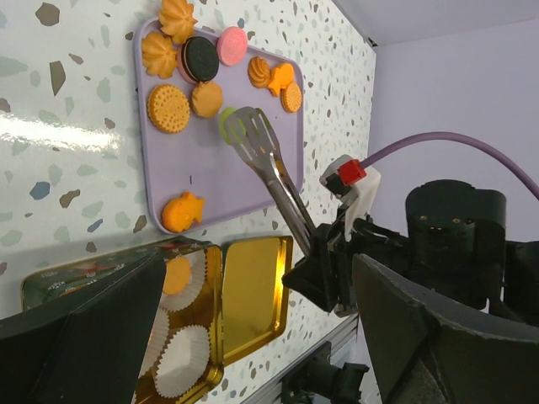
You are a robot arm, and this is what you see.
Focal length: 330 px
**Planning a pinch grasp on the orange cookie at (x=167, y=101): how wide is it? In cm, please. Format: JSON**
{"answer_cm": 4.5}

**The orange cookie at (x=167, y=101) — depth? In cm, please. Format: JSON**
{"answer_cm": 32.9}

